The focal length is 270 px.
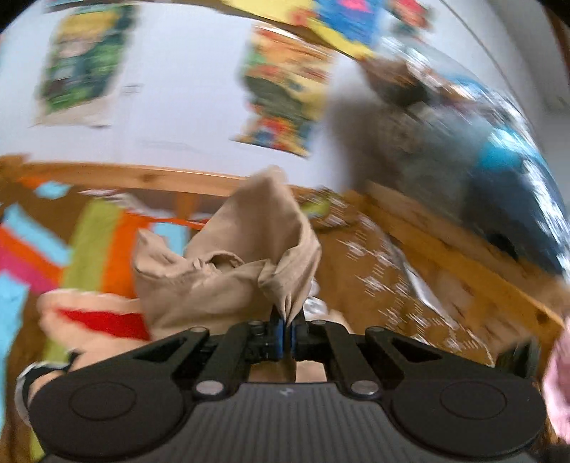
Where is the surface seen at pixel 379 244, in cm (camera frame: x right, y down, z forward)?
(22.9, -0.4, 62.0)

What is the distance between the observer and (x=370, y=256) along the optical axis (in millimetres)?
607

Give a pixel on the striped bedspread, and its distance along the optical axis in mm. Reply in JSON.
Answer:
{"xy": [93, 242], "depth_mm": 410}

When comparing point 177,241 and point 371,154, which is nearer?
point 177,241

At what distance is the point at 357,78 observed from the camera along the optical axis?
72.2 centimetres

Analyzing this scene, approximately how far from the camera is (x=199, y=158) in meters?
0.660

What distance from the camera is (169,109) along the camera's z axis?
0.568 metres

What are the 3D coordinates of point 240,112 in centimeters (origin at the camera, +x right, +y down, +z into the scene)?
(-12.8, -36.8, 64.8)

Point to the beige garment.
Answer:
(228, 281)

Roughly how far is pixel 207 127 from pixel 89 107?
13.53 inches

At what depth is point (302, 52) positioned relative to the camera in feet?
2.044

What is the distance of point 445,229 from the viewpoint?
59.0 cm

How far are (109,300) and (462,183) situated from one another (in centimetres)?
74.1

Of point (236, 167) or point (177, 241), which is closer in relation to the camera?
point (177, 241)

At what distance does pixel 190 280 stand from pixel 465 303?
0.626 metres

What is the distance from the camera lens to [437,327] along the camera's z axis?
0.452 meters

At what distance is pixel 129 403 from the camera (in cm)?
4.6

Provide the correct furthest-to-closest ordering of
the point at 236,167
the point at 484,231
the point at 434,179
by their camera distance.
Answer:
the point at 236,167 → the point at 434,179 → the point at 484,231

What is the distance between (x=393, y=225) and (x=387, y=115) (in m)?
0.324
